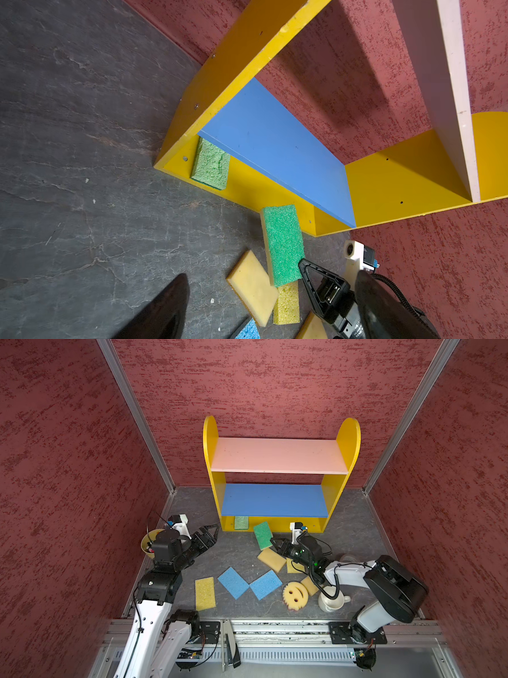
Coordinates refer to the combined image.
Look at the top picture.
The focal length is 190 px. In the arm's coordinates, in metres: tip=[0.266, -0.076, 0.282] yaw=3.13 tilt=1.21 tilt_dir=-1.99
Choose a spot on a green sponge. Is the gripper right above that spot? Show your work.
Green sponge: at (283, 245)
Going straight down, the gripper lands at: (118, 298)
Error right in the picture: about 0.181 m
Error up in the picture: about 0.069 m
Picture right, in the arm's axes = (cos(yaw), sin(yaw)) = (cos(3.13), sin(3.13)) = (-1.000, 0.012)
Picture up, in the arm's axes = (-sin(yaw), cos(yaw)) = (-0.012, -1.000)
Move = error right * picture right + error up * picture up = 0.181 * (-1.000, 0.012) + 0.069 * (-0.012, -1.000) = (-0.182, -0.067) m
Goal = tip + move = (0.266, -0.076) + (-0.182, -0.067) = (0.084, -0.143) m
Distance to move = sqrt((-0.182)^2 + (-0.067)^2) = 0.194 m
Lined up (within 0.02 m)? 0.194 >= 0.02, so no
